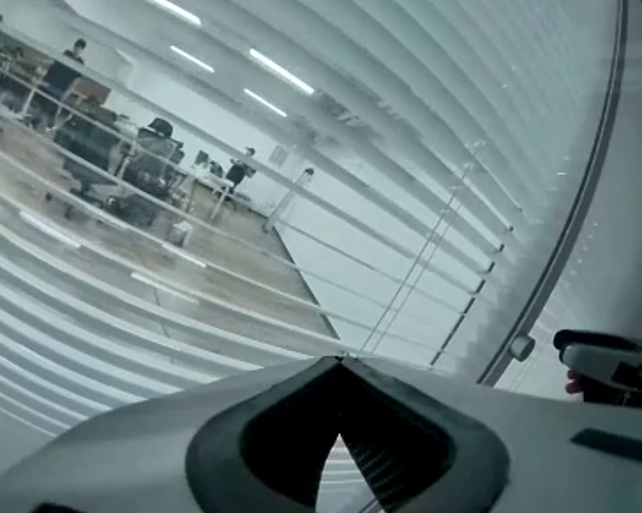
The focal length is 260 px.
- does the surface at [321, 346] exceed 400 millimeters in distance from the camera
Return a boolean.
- False
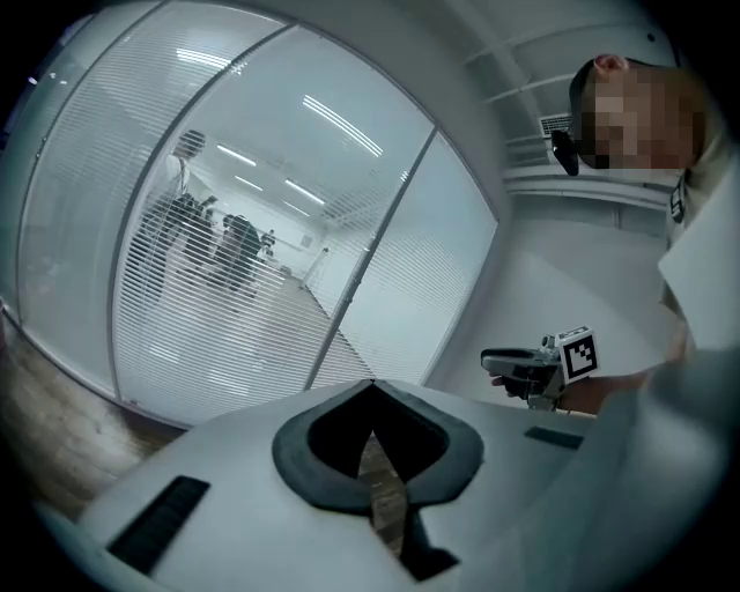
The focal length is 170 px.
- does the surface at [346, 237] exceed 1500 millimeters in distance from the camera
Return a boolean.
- False
